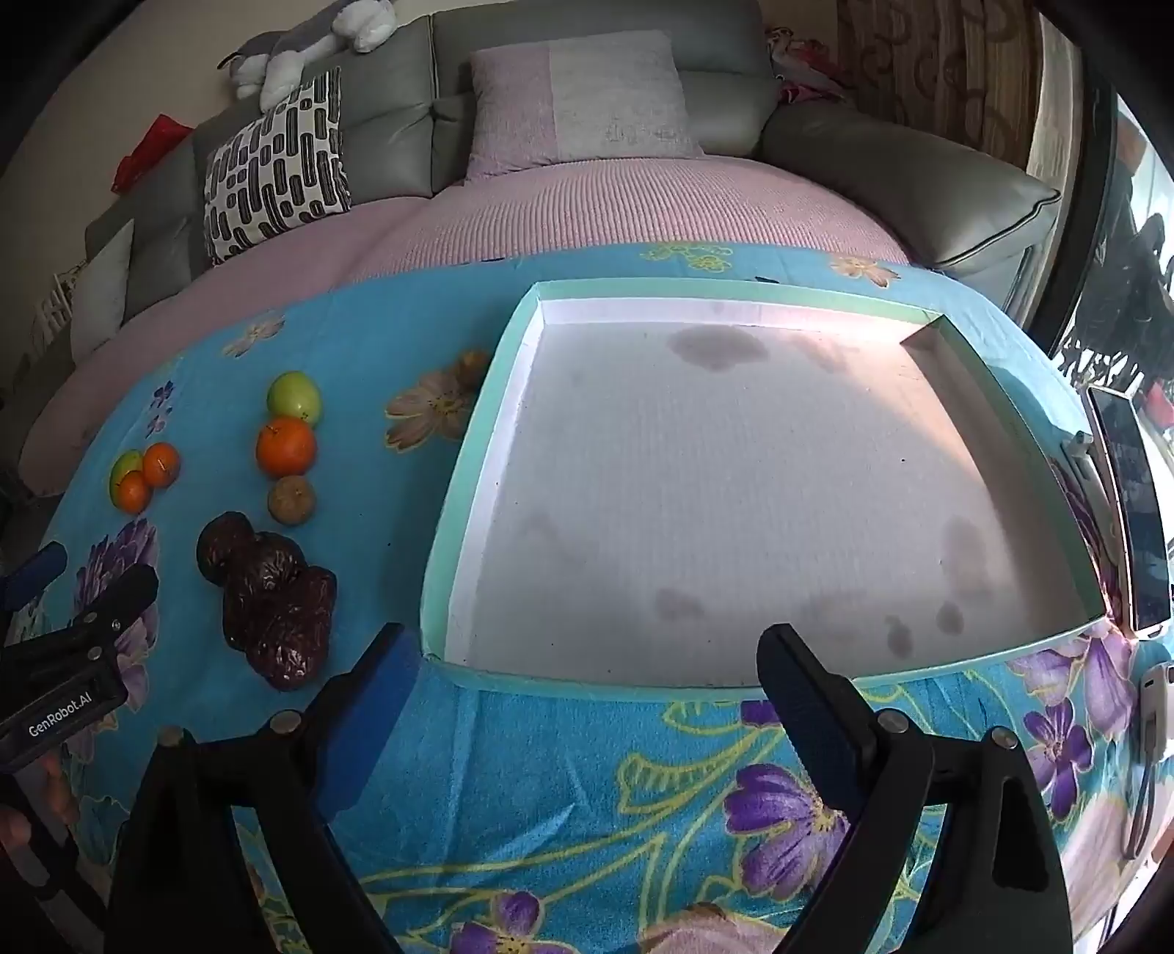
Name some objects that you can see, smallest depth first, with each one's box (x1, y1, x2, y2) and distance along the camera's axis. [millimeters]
- dark red dried date: [246, 566, 337, 691]; 152 mm
- dark red dried date: [222, 577, 281, 652]; 157 mm
- dark red dried date: [227, 531, 306, 601]; 172 mm
- dark red dried date: [196, 511, 255, 586]; 176 mm
- shallow cardboard tray: [421, 279, 1104, 699]; 195 mm
- orange fruit: [255, 416, 317, 479]; 229 mm
- green fruit: [267, 371, 323, 427]; 255 mm

